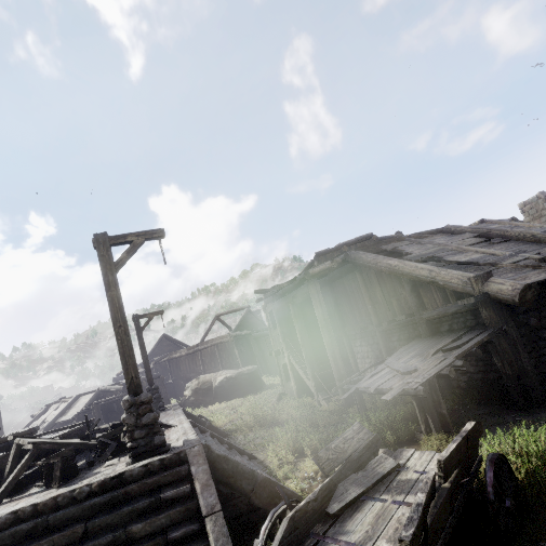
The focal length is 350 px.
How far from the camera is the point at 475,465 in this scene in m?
4.76

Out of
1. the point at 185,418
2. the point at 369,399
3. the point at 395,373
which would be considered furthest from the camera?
the point at 369,399

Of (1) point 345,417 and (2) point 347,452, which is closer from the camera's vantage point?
(2) point 347,452

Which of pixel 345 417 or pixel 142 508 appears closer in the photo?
pixel 142 508

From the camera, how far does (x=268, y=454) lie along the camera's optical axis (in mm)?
9120

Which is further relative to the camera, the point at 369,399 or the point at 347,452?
the point at 369,399

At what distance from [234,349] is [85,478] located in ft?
95.6

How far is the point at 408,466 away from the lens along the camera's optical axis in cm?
513

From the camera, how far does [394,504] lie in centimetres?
425

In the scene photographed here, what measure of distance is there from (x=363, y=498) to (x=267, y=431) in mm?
7986

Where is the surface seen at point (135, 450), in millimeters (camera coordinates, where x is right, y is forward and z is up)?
(-2614, 6201, -3396)

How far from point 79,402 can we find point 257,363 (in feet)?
52.1

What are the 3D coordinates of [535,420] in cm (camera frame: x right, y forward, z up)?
(534, 725, -305)

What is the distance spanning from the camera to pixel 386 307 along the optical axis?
1288 cm

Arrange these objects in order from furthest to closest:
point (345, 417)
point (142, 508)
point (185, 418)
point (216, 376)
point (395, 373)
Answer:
point (216, 376), point (345, 417), point (185, 418), point (395, 373), point (142, 508)

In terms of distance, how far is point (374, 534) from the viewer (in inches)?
149

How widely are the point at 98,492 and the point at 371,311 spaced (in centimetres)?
1080

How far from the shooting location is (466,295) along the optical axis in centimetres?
978

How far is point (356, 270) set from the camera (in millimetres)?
14045

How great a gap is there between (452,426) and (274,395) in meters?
14.3

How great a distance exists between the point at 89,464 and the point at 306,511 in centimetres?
547

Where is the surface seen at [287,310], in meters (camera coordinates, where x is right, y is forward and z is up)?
(0.67, 17.52, -2.02)

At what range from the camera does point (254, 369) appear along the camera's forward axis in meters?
26.1
